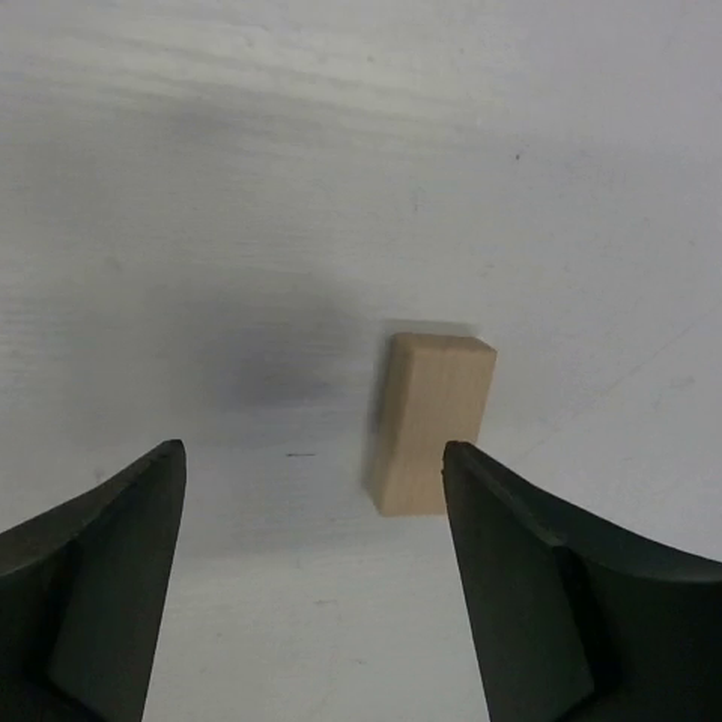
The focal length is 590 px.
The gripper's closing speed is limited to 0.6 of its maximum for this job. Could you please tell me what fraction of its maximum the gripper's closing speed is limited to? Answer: 0.6 of its maximum
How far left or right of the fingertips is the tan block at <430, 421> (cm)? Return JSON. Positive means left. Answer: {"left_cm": -3.5}
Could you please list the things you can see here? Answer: A wooden block, two dark gripper fingers and a pale, scuffed surface are in view.
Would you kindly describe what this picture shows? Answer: The picture looks down past two dark gripper fingers at a light wooden block resting on a whitish surface with faint marks and shadows.
